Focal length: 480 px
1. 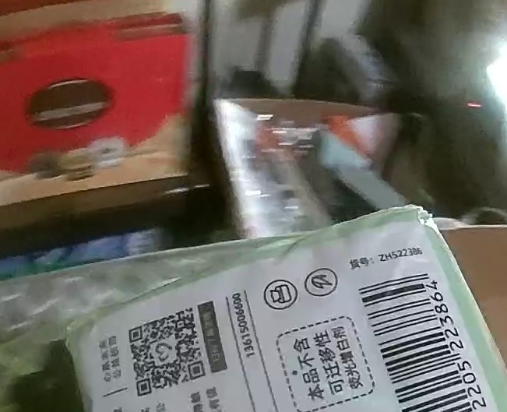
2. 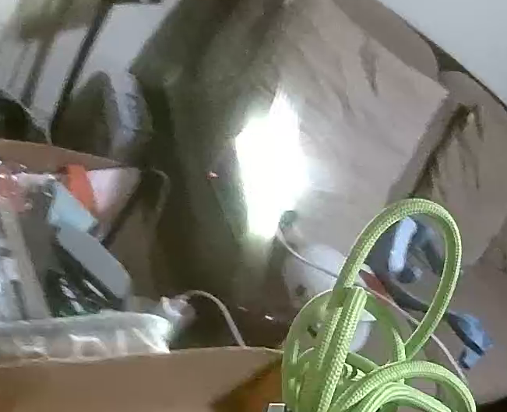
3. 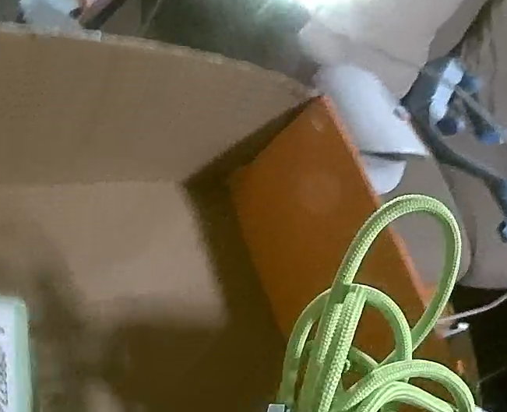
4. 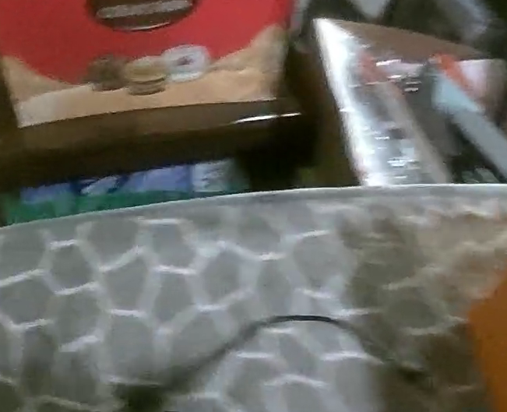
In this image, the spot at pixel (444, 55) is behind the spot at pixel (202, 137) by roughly 10.7 cm.
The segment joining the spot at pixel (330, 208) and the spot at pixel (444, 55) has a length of 56.2 cm.
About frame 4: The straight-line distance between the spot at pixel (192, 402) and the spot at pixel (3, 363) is 9.7 cm.
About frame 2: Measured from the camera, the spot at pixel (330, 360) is 11.0 cm away.
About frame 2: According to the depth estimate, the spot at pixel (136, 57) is 109.7 cm from the camera.
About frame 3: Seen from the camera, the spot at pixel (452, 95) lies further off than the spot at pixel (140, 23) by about 40.3 cm.
